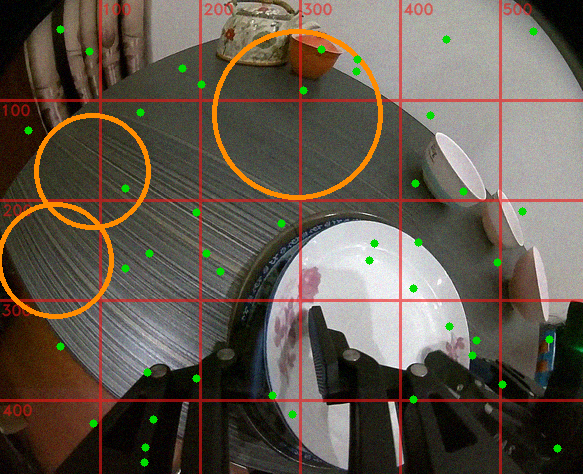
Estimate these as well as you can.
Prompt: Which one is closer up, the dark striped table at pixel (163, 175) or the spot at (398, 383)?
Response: Going with the spot at (398, 383).

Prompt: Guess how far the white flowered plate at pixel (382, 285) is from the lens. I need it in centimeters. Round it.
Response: That's 16 cm.

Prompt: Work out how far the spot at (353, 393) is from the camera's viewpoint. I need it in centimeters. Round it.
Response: Roughly 6 cm from the viewpoint.

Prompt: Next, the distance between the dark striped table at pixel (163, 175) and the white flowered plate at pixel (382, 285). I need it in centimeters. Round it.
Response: approx 20 cm

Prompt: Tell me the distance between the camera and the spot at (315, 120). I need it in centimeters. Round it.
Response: Somewhere near 24 cm.

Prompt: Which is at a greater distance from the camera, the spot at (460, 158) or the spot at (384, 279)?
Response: It's the spot at (460, 158).

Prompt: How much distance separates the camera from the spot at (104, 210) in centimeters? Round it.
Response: The depth is 14 cm.

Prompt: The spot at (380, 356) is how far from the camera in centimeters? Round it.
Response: Looks like 14 cm.

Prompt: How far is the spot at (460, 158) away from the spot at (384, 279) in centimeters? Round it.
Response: The distance is about 26 cm.

